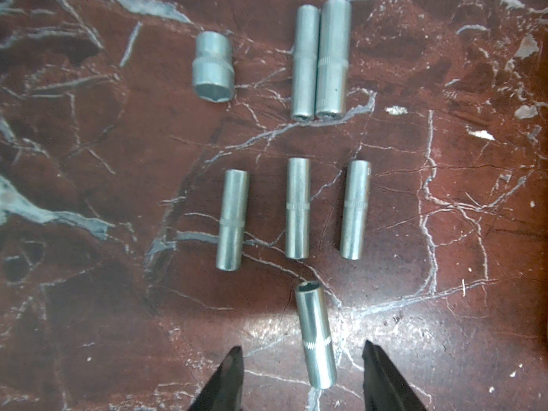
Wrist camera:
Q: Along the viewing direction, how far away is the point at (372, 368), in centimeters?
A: 7.9 cm
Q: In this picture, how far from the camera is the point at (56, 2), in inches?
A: 5.4 in
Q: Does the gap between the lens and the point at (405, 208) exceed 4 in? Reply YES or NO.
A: YES
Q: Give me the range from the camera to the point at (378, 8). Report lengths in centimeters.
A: 12.9 cm
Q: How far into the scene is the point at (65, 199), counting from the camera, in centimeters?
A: 14.1 cm
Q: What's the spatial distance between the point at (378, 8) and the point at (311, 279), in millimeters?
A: 136 mm
